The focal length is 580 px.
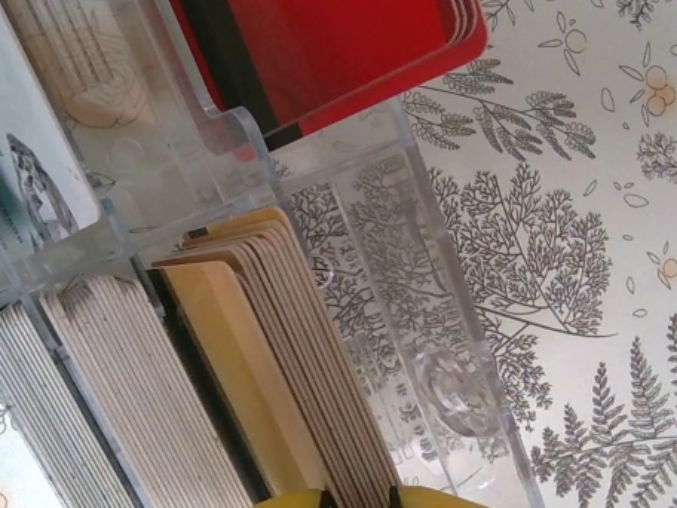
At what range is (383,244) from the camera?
0.192 meters

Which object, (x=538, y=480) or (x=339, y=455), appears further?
(x=538, y=480)

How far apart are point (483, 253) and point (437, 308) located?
0.025 m

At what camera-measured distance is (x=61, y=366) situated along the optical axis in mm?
98

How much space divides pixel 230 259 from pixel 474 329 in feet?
0.447

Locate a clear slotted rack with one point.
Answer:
(380, 235)

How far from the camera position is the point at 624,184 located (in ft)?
0.702

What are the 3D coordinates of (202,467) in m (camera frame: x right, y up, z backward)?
(-0.024, -0.038, -0.103)

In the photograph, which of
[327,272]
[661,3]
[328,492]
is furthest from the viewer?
[661,3]

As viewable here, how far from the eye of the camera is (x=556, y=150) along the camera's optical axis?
206 mm

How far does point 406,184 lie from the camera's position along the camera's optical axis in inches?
7.57

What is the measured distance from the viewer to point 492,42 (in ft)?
0.645

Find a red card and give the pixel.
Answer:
(321, 12)

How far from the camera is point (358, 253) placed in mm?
190

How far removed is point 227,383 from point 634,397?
0.614 ft

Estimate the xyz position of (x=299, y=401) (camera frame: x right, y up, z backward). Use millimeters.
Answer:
(-6, -22, -86)

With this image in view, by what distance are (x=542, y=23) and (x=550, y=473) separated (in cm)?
16.4

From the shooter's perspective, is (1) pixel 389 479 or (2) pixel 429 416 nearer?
(1) pixel 389 479

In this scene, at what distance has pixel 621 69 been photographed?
0.689ft
